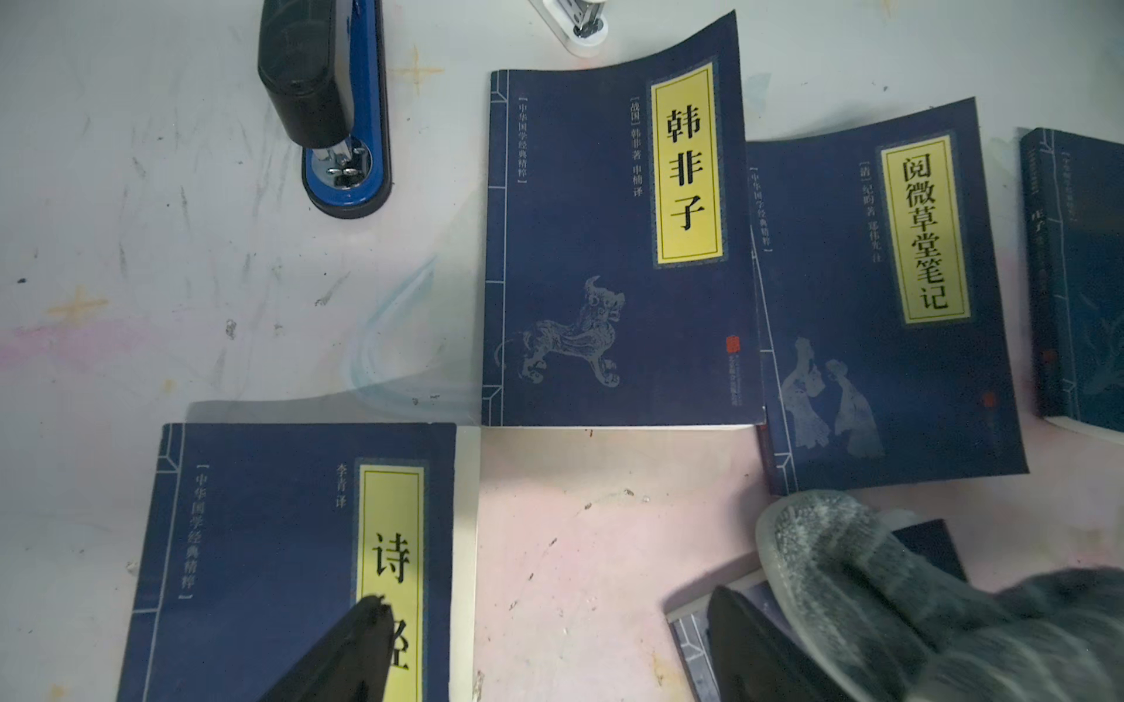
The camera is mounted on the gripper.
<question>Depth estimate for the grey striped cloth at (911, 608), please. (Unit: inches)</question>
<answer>6.1 inches.</answer>
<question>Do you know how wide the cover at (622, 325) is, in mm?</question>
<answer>124 millimeters.</answer>
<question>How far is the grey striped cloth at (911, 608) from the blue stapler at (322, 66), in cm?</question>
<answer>29.7 centimeters.</answer>
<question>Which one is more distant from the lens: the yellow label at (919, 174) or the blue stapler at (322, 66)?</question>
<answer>The yellow label.</answer>
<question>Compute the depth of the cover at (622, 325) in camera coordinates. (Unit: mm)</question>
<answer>188 millimeters.</answer>
